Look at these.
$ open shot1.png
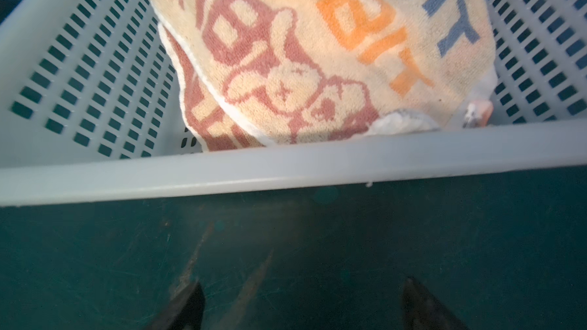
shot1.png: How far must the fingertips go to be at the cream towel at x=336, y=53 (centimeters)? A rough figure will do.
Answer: 13 centimeters
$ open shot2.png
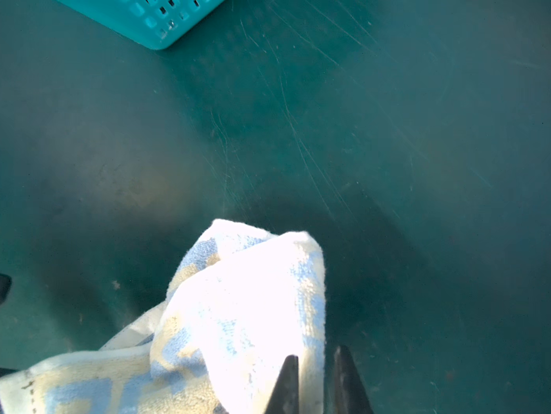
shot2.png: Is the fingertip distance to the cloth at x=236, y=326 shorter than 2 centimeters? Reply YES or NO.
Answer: NO
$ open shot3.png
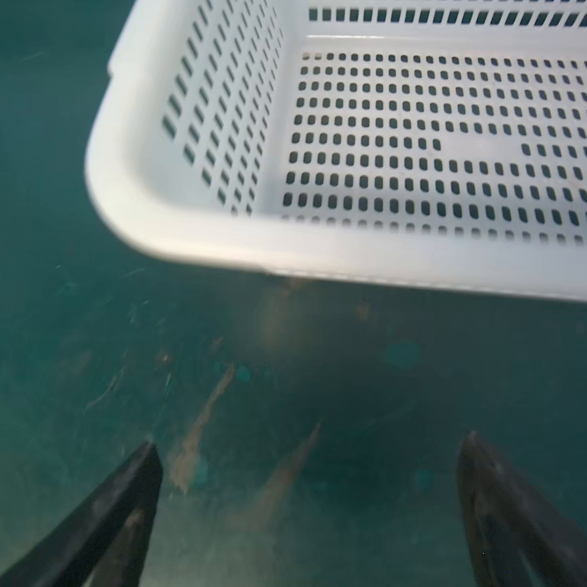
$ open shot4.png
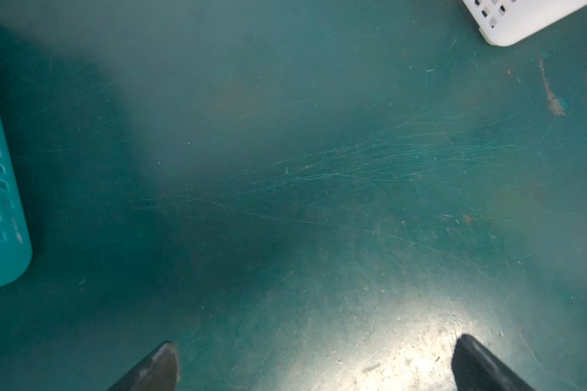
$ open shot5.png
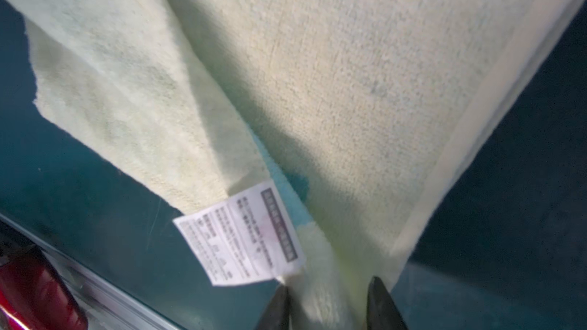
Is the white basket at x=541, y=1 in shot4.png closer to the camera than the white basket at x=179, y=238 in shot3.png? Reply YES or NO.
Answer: NO
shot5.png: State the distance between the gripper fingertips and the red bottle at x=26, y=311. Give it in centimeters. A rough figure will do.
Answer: 31 centimeters
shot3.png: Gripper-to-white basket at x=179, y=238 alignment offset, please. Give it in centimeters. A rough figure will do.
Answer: left by 3 centimeters, up by 6 centimeters
